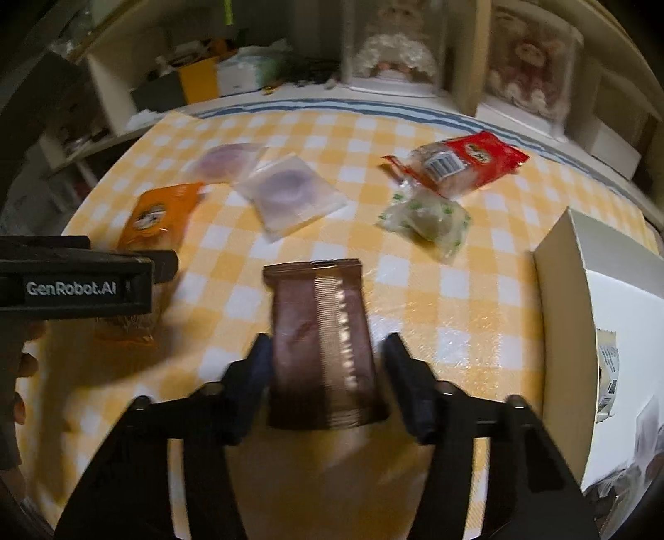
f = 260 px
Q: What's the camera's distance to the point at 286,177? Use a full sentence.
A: Relative to the camera, the point at 286,177 sits at a depth of 17 cm.
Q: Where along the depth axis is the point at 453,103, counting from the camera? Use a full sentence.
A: The image puts the point at 453,103 at a depth of 26 cm.
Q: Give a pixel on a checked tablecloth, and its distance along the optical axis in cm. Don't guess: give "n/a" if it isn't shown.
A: 415,291, 13 cm
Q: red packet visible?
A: yes
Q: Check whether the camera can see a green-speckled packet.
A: yes
